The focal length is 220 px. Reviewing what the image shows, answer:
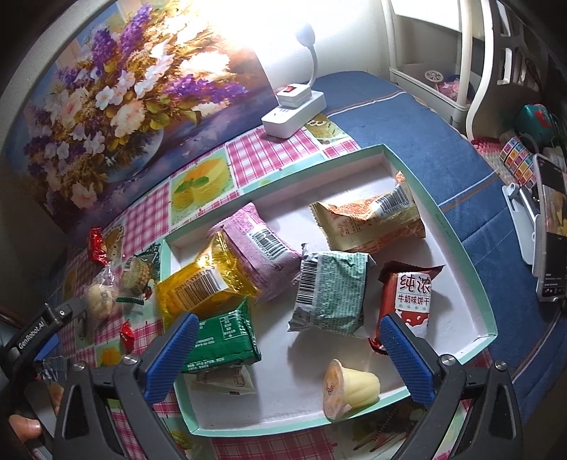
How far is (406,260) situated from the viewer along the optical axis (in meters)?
0.184

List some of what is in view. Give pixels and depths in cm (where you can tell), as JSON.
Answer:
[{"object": "yellow jelly cup", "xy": [349, 389], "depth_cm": 12.1}, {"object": "lamp", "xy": [294, 109], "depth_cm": 28.4}, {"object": "white tray", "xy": [454, 242], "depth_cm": 15.4}, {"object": "stand", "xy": [520, 230]}]

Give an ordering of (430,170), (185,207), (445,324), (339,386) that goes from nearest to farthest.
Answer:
(339,386), (445,324), (430,170), (185,207)

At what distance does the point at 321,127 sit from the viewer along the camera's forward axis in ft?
0.971

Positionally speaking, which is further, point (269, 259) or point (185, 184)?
point (185, 184)

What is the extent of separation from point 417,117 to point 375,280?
0.928 ft

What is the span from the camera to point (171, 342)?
0.079 m

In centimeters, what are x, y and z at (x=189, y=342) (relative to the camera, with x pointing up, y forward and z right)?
(-4.7, 9.5, -4.9)

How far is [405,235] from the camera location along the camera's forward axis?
0.170 m

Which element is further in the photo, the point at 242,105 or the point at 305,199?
the point at 242,105

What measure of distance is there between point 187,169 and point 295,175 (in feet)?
0.761

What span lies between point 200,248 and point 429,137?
0.356 m

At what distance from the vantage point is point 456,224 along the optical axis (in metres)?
0.182

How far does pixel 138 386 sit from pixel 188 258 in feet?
0.733

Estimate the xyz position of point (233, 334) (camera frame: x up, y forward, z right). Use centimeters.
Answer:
(-6.7, 15.6, -4.1)

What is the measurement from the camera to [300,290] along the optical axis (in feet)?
0.534

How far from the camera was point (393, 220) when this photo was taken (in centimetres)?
16.3

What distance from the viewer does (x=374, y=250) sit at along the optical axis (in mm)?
172
